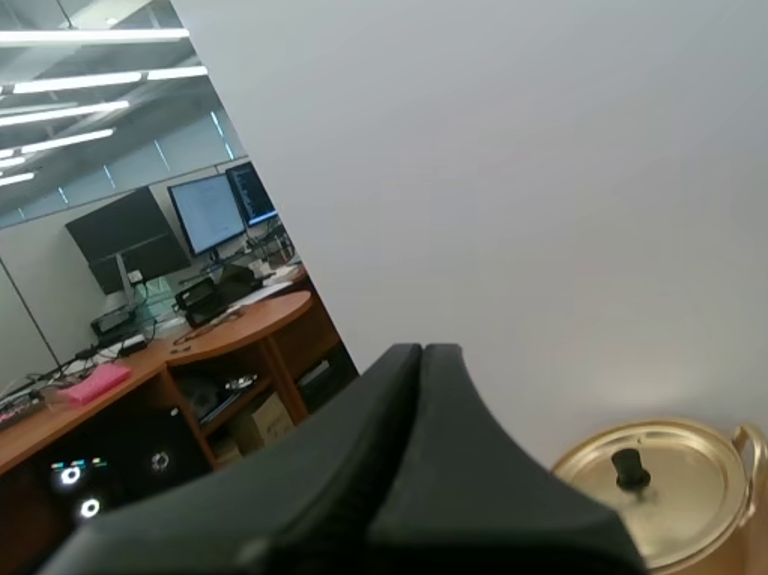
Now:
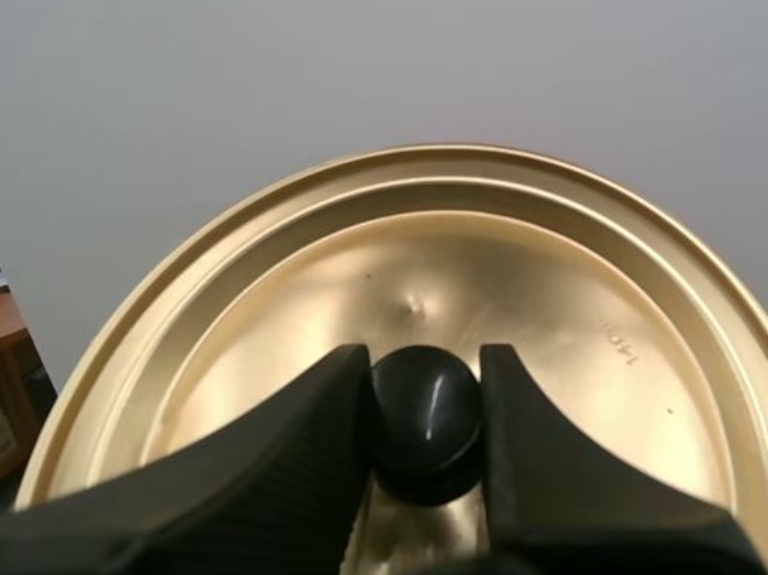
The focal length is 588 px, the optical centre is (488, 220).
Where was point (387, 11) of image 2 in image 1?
out of view
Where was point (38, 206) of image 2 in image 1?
[239, 47]
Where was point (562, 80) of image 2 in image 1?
out of view
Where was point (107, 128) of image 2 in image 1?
out of view
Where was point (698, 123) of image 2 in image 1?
out of view
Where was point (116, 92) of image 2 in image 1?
out of view
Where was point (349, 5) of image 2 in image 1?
out of view
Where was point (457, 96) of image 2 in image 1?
out of view
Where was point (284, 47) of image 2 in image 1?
out of view
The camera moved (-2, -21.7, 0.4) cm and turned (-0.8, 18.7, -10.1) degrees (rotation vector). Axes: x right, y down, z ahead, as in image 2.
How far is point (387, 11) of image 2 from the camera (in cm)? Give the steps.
In image 1: out of view, so can't triangulate
Depth ≈ 38.3 cm
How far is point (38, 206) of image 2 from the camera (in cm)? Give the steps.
In image 1: (239, 47)
Lens distortion: small
With the camera's turn undone = (239, 47) rotated by (0.8, -18.7, 10.1) degrees = (12, -71)
Parallax in y = -71 - 206 = -277 px
Pixels from centre = -71 - 220 = -291 px
Depth = (focal length * move down - pixels from centre * move ahead) / parallax = (588 * (-21.7) - (-291) * 0.4) / (-277) = (-12759.6 - (-116.4)) / (-277) = -12643.2 / (-277) = 45.6 cm
